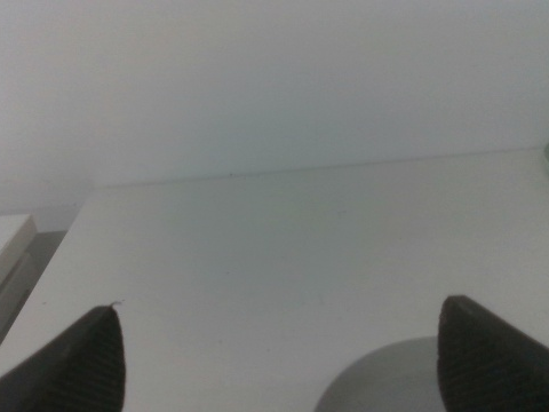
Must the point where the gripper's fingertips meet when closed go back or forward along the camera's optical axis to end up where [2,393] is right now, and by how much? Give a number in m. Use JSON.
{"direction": "back", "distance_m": 0.039}

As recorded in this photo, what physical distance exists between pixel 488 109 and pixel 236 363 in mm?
451

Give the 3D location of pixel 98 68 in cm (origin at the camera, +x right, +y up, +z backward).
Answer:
(-19.8, 15.5, -58.1)

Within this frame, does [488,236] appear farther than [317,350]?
Yes

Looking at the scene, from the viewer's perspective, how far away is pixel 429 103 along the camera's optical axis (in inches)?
24.54

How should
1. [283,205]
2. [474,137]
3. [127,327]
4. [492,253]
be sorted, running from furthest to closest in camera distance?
[474,137], [283,205], [492,253], [127,327]

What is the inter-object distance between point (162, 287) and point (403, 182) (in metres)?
0.30

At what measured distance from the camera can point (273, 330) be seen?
1.289 ft

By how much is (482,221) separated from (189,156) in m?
0.34

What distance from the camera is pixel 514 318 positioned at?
0.39 m

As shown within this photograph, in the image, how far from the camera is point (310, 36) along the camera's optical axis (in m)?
0.58

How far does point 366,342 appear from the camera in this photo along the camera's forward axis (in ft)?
1.23

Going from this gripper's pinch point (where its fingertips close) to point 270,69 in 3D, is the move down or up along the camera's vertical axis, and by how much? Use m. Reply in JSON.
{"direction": "up", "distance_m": 0.187}

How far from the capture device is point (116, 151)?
631 mm

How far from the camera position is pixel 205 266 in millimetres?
478

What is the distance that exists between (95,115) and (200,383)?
378mm

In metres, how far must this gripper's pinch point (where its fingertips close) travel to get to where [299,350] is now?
0.26

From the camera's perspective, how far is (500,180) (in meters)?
0.58

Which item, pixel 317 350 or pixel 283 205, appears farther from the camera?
pixel 283 205

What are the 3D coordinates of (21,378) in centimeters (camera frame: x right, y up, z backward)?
(-4.2, -2.8, -8.5)

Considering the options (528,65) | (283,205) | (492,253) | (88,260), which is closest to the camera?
(492,253)

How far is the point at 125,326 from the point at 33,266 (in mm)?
231

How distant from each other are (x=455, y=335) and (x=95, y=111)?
0.57m

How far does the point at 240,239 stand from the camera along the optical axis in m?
0.51

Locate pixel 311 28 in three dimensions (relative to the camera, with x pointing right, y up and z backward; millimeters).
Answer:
(41, 196, -572)

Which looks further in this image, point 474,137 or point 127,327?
point 474,137

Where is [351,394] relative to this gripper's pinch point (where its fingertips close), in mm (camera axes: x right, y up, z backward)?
(48, -89, -213)
